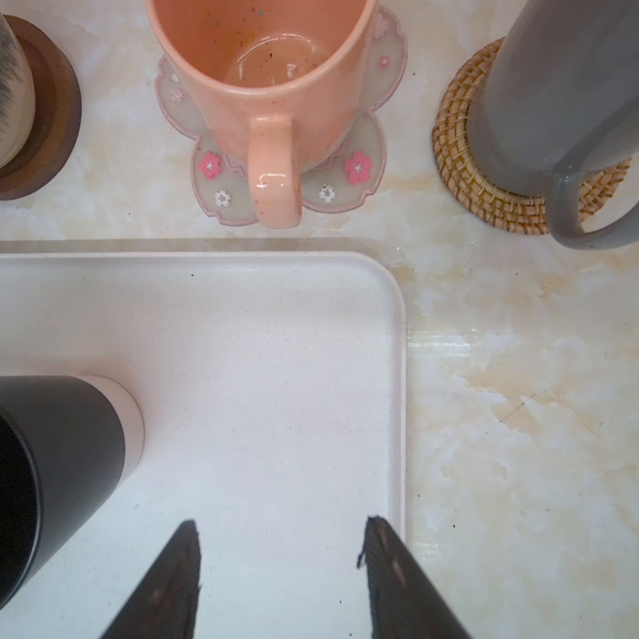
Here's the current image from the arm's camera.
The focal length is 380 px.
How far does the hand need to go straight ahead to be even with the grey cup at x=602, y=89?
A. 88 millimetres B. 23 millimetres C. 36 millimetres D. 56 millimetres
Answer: A. 88 millimetres
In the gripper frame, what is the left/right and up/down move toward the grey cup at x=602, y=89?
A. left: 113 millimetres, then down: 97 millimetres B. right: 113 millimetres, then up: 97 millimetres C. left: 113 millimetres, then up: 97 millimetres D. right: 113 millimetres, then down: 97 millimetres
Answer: B. right: 113 millimetres, then up: 97 millimetres
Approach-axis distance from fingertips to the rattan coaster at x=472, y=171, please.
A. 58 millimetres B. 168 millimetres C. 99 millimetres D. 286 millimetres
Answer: B. 168 millimetres
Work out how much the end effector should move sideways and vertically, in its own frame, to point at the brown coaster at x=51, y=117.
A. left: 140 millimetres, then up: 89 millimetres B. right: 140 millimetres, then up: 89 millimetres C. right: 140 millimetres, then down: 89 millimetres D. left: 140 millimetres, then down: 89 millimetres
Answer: A. left: 140 millimetres, then up: 89 millimetres
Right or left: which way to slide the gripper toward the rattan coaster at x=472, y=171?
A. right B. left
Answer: A. right
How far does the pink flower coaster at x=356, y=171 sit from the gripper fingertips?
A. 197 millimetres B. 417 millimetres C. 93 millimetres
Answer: A. 197 millimetres
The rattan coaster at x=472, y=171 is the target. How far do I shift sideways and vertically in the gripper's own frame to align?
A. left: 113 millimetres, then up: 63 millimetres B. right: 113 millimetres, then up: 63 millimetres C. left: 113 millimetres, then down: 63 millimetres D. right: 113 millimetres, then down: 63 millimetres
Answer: B. right: 113 millimetres, then up: 63 millimetres
